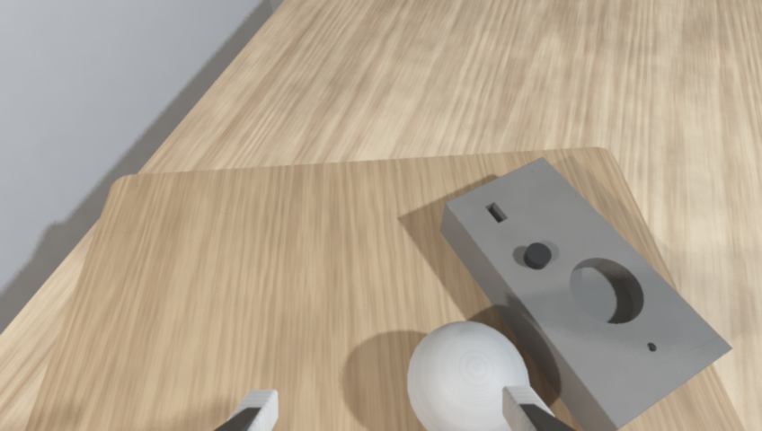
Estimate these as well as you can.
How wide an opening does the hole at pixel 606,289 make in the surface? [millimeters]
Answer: 42 mm.
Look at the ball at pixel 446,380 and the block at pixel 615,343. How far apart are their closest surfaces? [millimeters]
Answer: 20 mm.
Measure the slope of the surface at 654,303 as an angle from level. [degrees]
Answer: 0 degrees.
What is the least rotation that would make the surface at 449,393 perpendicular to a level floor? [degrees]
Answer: 56 degrees.
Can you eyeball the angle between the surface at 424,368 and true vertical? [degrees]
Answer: 40 degrees.
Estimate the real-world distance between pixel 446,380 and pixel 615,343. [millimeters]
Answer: 101 mm.
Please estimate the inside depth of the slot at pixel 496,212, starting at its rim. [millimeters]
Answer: 9 mm.
